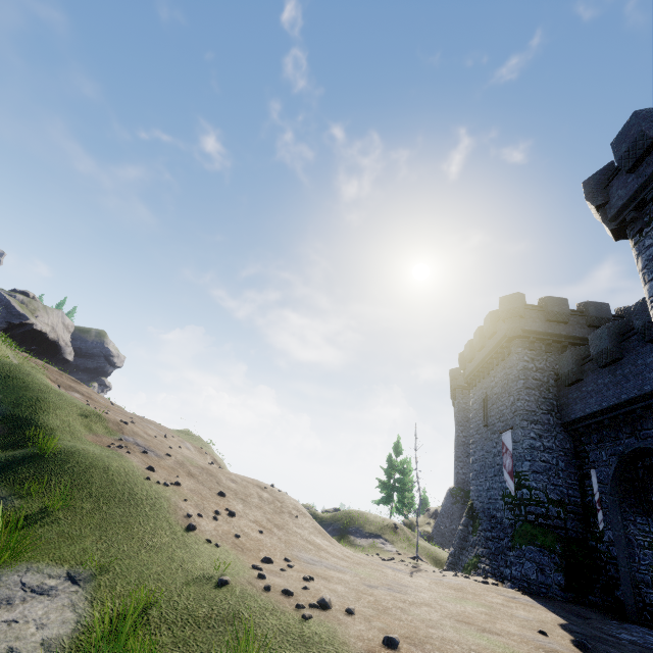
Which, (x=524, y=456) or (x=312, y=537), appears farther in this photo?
(x=524, y=456)

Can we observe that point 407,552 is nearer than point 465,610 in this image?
No

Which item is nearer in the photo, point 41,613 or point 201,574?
point 41,613

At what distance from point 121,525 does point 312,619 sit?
5350mm

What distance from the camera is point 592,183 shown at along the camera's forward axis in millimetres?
14797

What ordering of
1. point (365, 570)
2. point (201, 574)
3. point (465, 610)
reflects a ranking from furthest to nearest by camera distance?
point (365, 570) > point (465, 610) > point (201, 574)

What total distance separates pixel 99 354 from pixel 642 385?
3539 inches

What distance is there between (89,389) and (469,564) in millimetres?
32163

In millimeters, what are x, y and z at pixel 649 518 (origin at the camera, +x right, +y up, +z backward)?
(14844, -8841, -15008)

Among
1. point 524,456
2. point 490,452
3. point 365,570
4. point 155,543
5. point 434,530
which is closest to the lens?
point 155,543

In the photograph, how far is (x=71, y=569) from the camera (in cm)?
628

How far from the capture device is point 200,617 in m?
5.80

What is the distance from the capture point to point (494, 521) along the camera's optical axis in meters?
21.2

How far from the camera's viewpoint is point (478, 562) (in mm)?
21016

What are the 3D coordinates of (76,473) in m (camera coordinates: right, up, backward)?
(-7.45, -4.39, -9.71)

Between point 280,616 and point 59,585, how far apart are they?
3987mm

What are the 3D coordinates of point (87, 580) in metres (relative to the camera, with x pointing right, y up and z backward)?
(-4.49, -4.76, -6.12)

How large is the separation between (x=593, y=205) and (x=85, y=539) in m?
21.0

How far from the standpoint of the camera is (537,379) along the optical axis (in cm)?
2089

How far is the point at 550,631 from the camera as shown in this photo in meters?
8.87

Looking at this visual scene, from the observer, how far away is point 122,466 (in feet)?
36.5

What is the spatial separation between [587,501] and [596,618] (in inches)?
240

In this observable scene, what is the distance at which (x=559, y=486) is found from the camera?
709 inches
